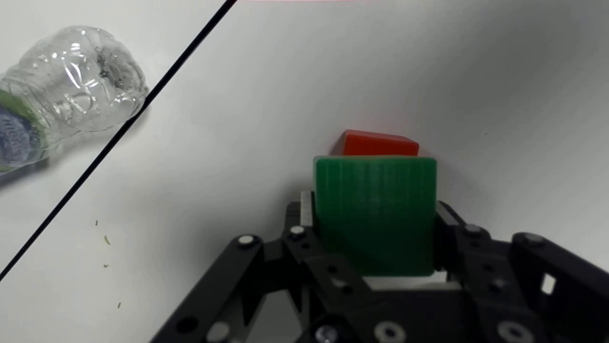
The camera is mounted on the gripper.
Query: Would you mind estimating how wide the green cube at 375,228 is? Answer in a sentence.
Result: To fit around the green cube at 375,228, the fingers should spread 2.0 inches.
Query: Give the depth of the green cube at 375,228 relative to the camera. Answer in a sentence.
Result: The green cube at 375,228 sits 5.5 inches from the camera.
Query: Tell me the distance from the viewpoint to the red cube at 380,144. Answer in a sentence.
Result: The red cube at 380,144 lies at roughly 8.7 inches from the camera.
